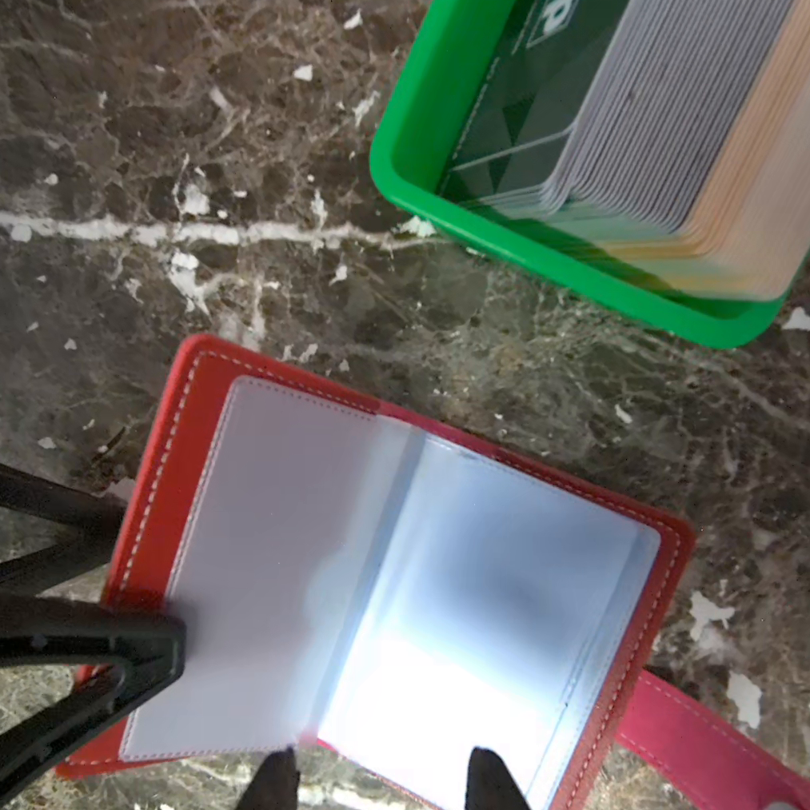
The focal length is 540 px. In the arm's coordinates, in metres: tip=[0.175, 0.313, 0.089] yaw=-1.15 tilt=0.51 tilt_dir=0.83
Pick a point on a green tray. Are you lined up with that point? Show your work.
Green tray: pixel (432, 100)
Where the gripper would land: (419, 654)
Error right in the image ≈ 0.007 m
Error up in the image ≈ 0.137 m
Image right, in the arm's axes = (cos(yaw), sin(yaw)) = (cos(-1.15), sin(-1.15)) = (0.408, -0.913)
Image up, in the arm's axes = (-sin(yaw), cos(yaw)) = (0.913, 0.408)
Move = error right × image right + error up × image up = 0.007 × (0.408, -0.913) + 0.137 × (0.913, 0.408) = (0.128, 0.050) m
Goal = tip + move = (0.175, 0.313) + (0.128, 0.050) = (0.303, 0.363) m
Length of the move = √(0.128² + 0.050²) = 0.137 m
Lined up (within 0.02 m)? 0.137 ≥ 0.02, so no
